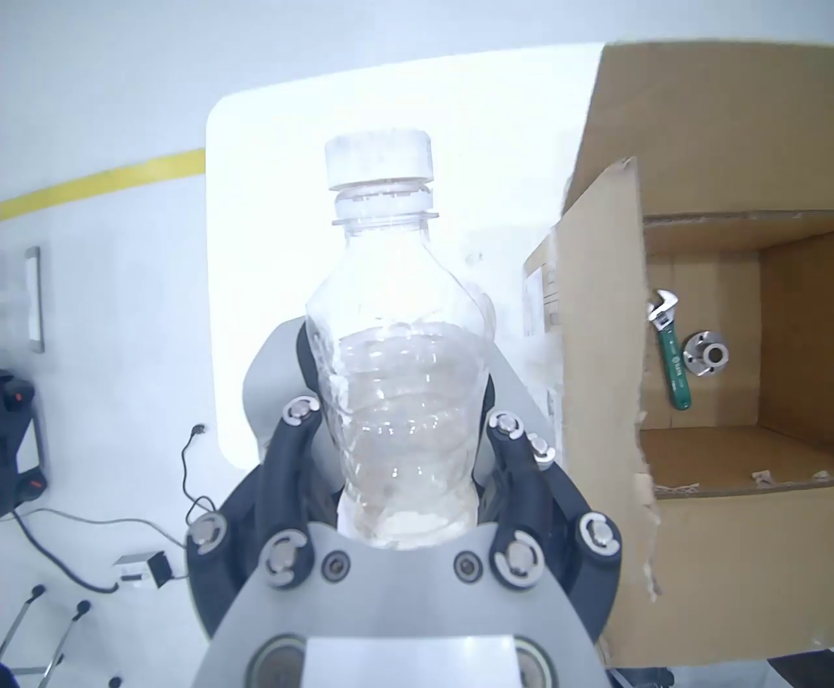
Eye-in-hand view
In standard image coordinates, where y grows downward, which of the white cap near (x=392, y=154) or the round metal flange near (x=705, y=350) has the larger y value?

the round metal flange

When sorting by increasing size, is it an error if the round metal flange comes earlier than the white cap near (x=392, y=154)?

yes

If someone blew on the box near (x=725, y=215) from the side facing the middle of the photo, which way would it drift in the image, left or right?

right

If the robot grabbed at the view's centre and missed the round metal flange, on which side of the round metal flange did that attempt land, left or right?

left

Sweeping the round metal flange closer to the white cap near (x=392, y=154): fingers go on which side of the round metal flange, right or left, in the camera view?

right

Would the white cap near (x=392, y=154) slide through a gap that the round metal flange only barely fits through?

yes

